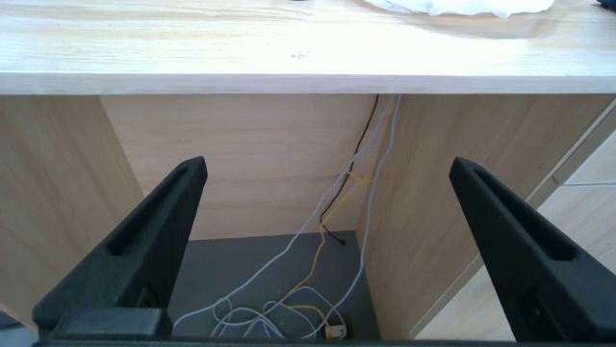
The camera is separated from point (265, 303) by 106 cm.
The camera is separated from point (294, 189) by 104 cm.
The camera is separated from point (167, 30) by 28 cm.
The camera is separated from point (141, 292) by 8 cm.
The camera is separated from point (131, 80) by 24 cm.
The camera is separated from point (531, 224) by 10 cm.
